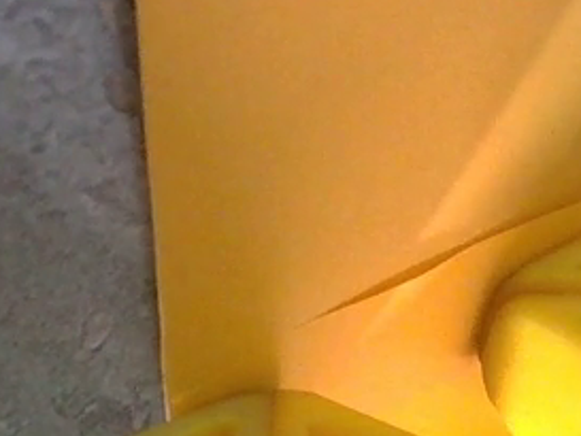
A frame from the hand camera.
Between the point at <358, 164> and the point at <5, 118>, the one closer to the camera is the point at <5, 118>.
The distance from the camera to the point at <548, 62> exceeds that to the point at <71, 209> by 2.7 cm.
Relative to the camera, the point at <115, 175> sits at a depth of 6.8 cm.
Along the camera's viewing axis, the point at <407, 296> is 10.0 cm out.
The point at <169, 96> lies at roughly 6.7 cm from the camera.
The 3D distance between the point at <5, 118> and the point at <407, 296> comes to 5.5 cm.
